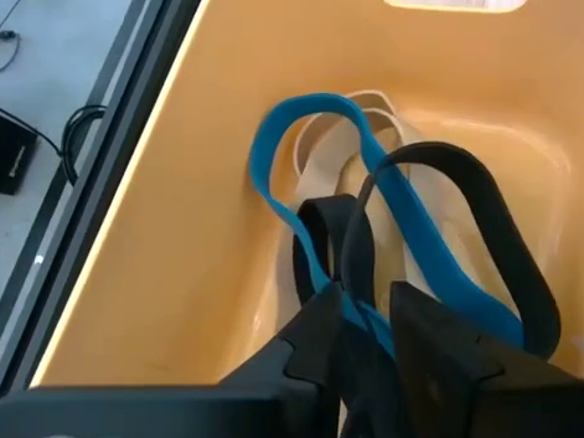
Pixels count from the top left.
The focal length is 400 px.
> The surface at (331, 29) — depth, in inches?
6.1
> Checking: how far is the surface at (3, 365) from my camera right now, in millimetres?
194
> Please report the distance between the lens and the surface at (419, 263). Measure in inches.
5.6
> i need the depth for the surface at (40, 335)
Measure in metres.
0.192
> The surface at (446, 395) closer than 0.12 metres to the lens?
Yes
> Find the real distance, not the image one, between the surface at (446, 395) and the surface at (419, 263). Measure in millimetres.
79
